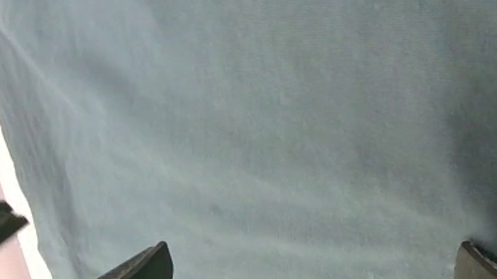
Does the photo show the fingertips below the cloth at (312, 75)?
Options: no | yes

yes

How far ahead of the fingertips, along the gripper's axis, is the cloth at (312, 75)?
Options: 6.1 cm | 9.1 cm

6.1 cm

